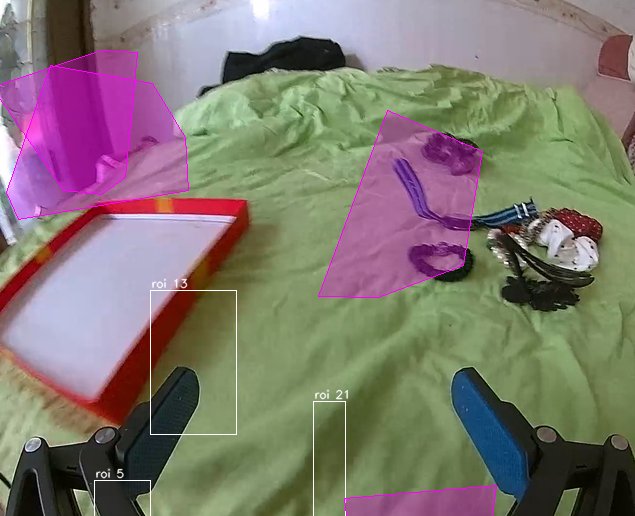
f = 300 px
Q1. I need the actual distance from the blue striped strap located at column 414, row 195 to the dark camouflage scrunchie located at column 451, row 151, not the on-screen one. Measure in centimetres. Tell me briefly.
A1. 20.7 cm or so.

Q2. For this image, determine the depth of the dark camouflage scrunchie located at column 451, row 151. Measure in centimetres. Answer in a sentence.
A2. It's about 44.7 cm away.

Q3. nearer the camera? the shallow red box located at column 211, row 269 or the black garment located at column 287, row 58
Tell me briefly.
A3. The shallow red box, I think.

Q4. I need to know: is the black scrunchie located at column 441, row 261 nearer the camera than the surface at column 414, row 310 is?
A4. no

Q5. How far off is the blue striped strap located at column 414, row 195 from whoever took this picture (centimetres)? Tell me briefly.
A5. Approximately 31.5 cm.

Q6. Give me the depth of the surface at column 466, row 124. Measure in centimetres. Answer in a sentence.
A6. It's 52.9 cm away.

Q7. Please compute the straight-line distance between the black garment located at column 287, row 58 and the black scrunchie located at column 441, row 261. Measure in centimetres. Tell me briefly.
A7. Estimated: 71.1 cm.

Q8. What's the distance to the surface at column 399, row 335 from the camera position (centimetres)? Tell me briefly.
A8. Roughly 19.2 cm.

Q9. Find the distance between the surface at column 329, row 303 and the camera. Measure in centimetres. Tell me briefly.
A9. Roughly 22.5 cm.

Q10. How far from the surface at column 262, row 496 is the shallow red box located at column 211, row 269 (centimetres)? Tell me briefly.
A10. ~18.9 cm

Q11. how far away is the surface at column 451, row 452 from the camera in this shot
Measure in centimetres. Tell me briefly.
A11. Roughly 11.8 cm.

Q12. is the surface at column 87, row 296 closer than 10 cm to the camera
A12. no

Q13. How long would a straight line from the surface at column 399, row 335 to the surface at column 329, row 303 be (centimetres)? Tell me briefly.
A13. About 5.9 cm apart.

